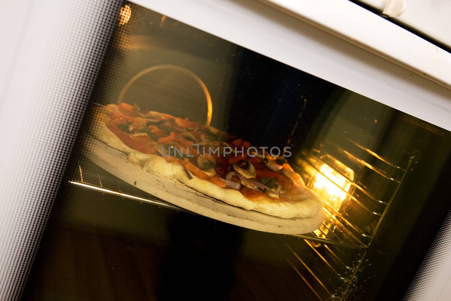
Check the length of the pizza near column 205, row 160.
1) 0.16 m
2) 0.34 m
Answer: 2) 0.34 m
